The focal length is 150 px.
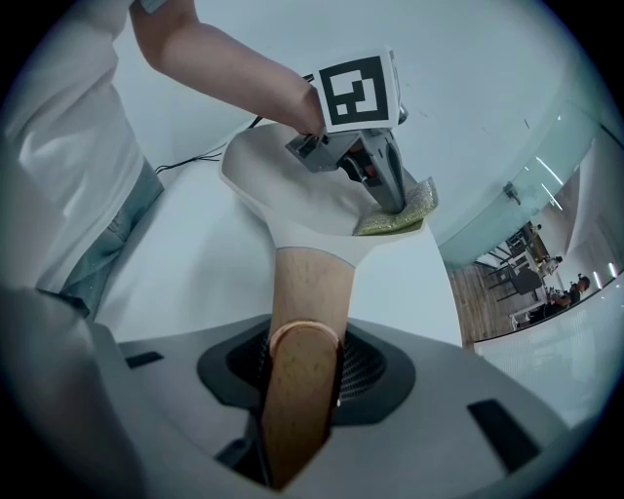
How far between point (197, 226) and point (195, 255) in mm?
51

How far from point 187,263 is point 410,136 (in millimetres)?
898

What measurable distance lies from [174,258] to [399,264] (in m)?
0.327

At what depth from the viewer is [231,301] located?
0.143 metres

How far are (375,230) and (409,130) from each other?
2.254ft

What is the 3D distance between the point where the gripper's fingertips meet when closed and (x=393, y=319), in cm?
13.4

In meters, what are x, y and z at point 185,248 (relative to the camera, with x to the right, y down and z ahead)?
(-0.171, 0.003, 0.165)

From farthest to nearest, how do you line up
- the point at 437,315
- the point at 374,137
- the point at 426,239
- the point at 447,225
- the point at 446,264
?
the point at 446,264, the point at 447,225, the point at 426,239, the point at 437,315, the point at 374,137

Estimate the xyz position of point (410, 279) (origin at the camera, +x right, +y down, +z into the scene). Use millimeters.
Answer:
(155, 52, 201)

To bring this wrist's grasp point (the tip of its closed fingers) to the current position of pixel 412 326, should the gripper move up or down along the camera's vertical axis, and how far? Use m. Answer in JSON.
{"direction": "down", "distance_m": 0.056}

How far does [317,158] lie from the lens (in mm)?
182

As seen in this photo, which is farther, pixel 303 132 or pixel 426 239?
pixel 426 239

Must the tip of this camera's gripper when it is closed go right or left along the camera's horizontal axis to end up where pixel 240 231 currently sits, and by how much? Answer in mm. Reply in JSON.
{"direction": "left", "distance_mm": 91}

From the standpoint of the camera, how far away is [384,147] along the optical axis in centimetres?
14.6

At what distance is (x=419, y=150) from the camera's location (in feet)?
1.834

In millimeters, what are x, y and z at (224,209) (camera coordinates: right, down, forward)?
(-136, -58, 210)

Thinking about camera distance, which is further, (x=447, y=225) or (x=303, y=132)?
(x=447, y=225)

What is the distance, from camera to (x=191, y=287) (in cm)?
14.2

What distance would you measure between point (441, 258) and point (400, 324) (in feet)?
0.586

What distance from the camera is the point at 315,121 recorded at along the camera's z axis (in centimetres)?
13.6

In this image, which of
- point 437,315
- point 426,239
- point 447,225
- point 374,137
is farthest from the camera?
point 447,225

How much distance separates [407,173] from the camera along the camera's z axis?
0.743 ft

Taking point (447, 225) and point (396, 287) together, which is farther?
point (447, 225)

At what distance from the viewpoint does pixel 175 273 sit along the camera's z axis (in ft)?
0.476

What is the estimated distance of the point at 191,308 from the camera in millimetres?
129

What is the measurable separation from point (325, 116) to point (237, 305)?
20.9cm

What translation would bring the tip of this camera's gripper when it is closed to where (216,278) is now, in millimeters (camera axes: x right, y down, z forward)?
(-103, -15, 47)
